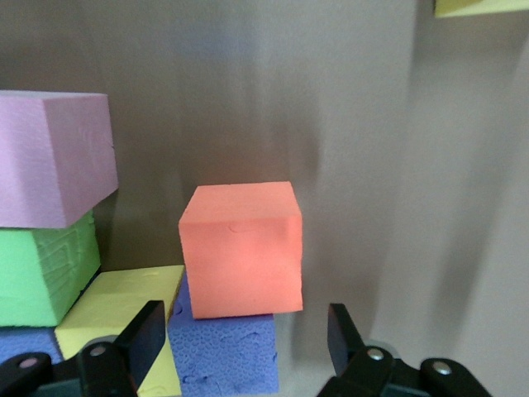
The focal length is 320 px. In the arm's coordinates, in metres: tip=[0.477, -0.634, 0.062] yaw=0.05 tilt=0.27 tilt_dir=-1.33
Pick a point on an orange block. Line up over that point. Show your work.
Orange block: pixel (241, 248)
Going straight down, the gripper lands at: (247, 315)
Gap right in the image ≈ -0.001 m
Gap up in the image ≈ 0.040 m
Image right, in the arm's axes = (cos(yaw), sin(yaw)) = (cos(0.05), sin(0.05)) = (0.999, 0.050)
Image up, in the arm's axes = (-sin(yaw), cos(yaw)) = (-0.050, 0.999)
Move = gap right × image right + gap up × image up = -0.001 × (0.999, 0.050) + 0.040 × (-0.050, 0.999) = (-0.003, 0.040) m
Target = tip + move = (0.477, -0.634) + (-0.003, 0.040) = (0.474, -0.594) m
Length of the move = √((-0.003)² + 0.040²) = 0.040 m
Lined up before the move (within 0.02 m)? 0.040 ≥ 0.02, so no
